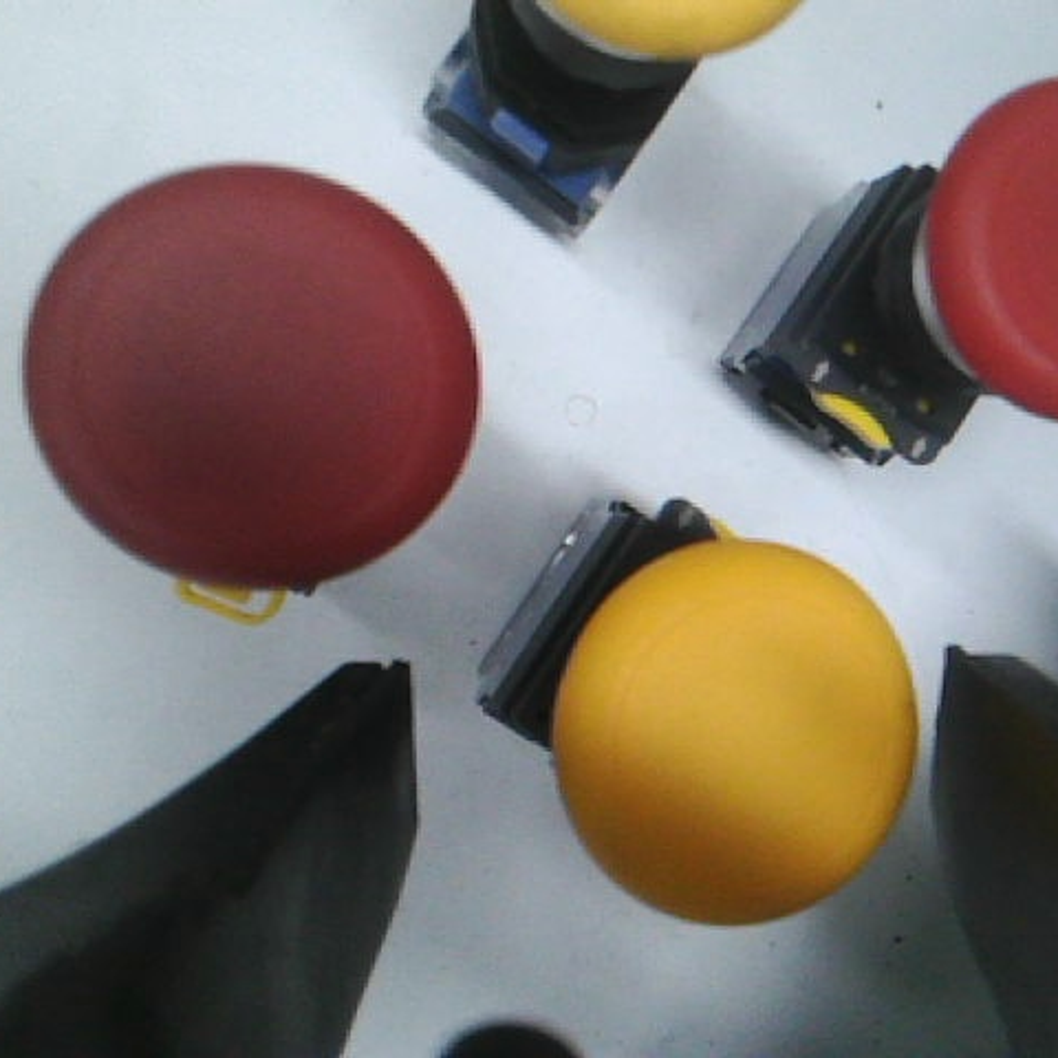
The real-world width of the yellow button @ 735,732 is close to 3.7 cm.
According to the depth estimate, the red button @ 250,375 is 9.5 cm from the camera.
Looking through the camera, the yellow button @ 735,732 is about 10.7 cm away.
